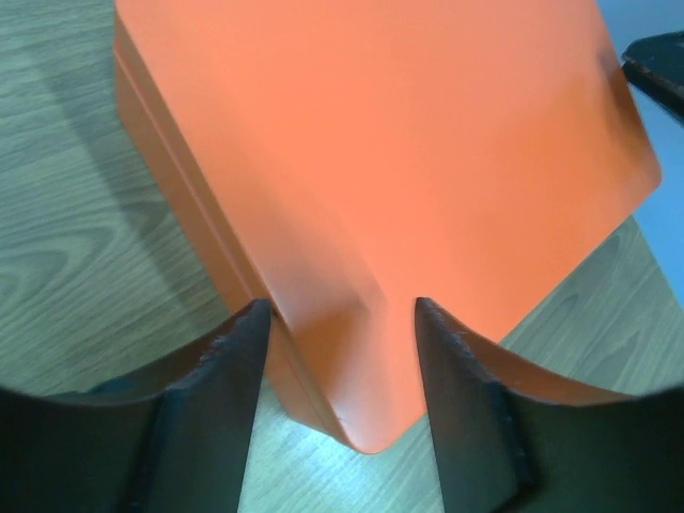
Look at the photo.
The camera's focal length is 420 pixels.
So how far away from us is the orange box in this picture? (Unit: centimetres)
17.1 centimetres
